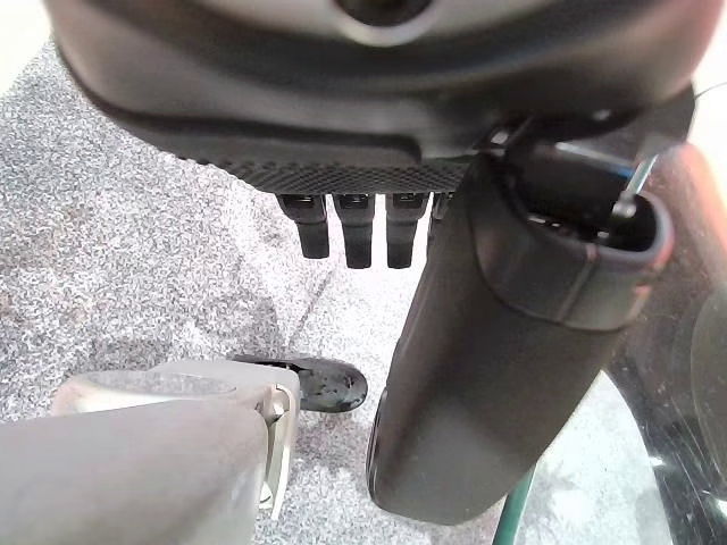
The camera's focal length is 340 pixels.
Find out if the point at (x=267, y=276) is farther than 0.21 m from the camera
yes
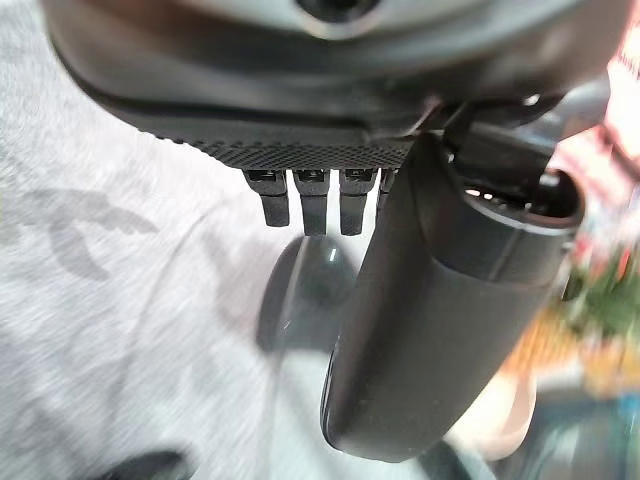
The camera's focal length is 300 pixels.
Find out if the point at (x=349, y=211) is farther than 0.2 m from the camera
no
